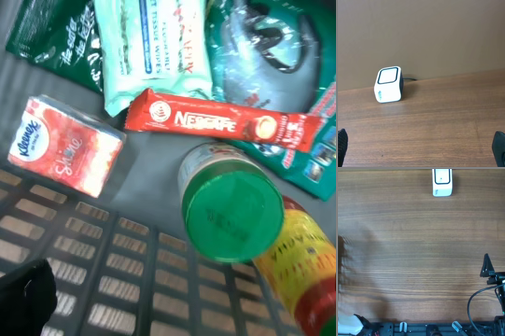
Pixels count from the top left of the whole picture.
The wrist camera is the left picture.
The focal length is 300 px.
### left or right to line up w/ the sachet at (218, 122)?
right

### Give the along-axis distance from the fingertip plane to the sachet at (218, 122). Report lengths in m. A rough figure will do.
0.15 m

